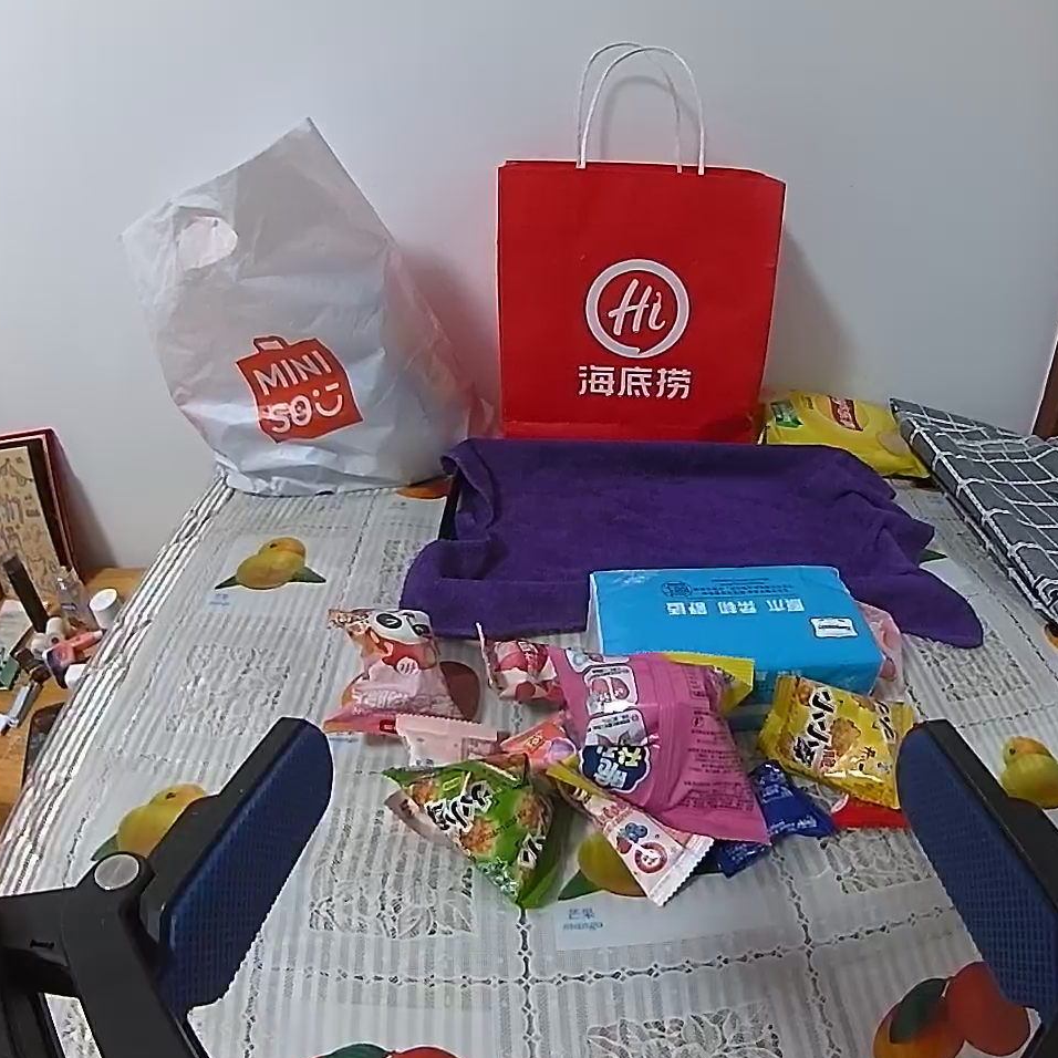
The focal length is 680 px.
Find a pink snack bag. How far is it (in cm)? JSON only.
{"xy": [649, 733], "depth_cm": 28.8}
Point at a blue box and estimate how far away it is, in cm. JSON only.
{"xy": [790, 619], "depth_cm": 36.4}
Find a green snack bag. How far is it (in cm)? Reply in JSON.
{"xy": [489, 808], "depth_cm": 26.9}
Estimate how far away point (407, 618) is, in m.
0.356
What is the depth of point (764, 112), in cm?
55.6
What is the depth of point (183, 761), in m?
0.317
